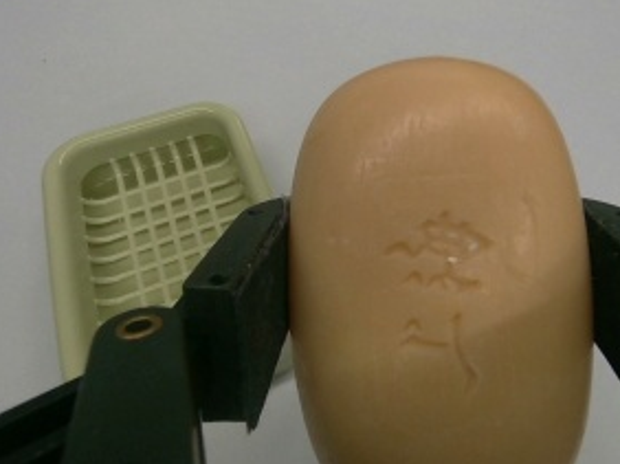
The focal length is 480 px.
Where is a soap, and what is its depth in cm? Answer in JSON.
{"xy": [443, 308], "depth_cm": 7.4}
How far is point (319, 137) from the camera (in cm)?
8.5
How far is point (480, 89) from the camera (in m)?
0.083
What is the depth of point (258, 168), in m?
0.203
